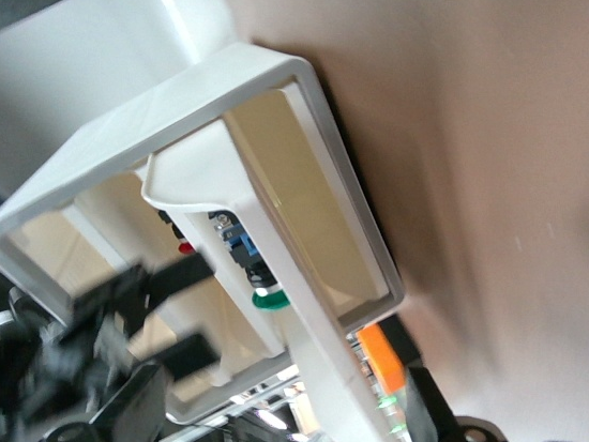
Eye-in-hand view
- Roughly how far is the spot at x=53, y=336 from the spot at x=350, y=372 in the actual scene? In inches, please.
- 9.0 inches.
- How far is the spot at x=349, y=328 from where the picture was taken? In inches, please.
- 17.8 inches.
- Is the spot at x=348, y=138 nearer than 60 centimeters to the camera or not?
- Yes.
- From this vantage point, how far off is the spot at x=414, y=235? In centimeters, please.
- 30.6 centimeters.
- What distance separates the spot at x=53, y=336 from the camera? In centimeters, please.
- 31.9 centimeters.
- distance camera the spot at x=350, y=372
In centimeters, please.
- 24.7 centimeters.
